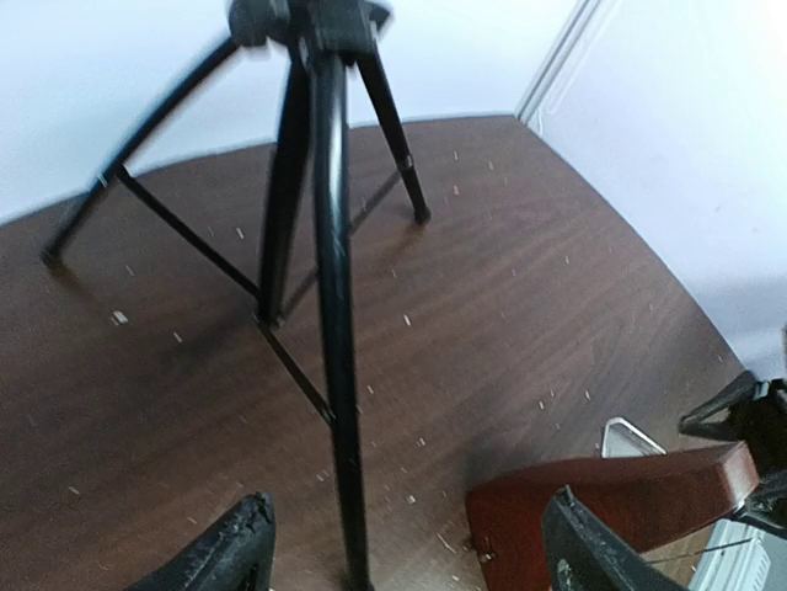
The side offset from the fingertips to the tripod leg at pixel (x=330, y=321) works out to 3.1 cm left.
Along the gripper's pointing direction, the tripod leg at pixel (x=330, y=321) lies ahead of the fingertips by 7.8 cm.
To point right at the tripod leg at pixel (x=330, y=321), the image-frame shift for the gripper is up.
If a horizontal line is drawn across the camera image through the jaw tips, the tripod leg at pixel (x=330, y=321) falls above it.
